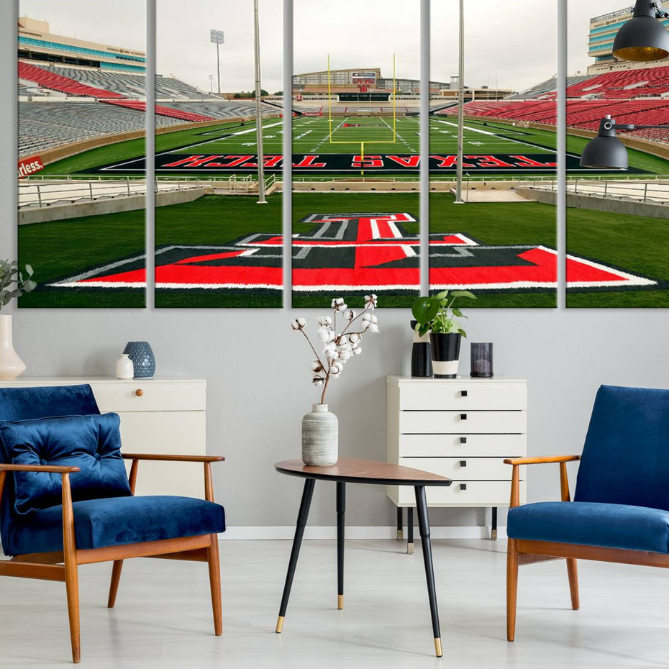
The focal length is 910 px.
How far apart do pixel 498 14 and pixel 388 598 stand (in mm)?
3312

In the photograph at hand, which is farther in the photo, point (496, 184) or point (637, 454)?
point (496, 184)

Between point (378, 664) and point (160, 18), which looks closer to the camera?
point (378, 664)

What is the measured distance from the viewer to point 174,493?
480 cm

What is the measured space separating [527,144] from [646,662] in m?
3.13

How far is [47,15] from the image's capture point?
5.18 meters

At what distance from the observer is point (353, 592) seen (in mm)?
4007

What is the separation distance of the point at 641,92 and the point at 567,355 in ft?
5.18

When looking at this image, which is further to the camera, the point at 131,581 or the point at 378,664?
the point at 131,581

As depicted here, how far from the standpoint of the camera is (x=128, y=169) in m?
5.25

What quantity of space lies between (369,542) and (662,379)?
1.93m

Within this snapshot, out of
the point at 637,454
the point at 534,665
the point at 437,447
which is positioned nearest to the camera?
the point at 534,665

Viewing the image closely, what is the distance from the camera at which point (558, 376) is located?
522 centimetres

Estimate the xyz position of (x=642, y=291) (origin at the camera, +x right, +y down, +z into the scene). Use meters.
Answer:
(1.77, -0.25, 5.19)

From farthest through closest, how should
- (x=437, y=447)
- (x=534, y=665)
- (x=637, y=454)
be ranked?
(x=437, y=447), (x=637, y=454), (x=534, y=665)

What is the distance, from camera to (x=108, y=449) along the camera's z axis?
3740 millimetres

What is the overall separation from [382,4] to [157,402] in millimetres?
2577

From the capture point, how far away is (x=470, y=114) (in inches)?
208

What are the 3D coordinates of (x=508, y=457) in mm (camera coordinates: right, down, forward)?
(901, 637, 4677)

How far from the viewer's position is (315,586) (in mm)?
4105

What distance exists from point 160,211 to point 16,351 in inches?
44.6

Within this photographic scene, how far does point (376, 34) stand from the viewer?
5.23 m

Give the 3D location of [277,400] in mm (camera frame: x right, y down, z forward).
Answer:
(-327, 377, 5223)
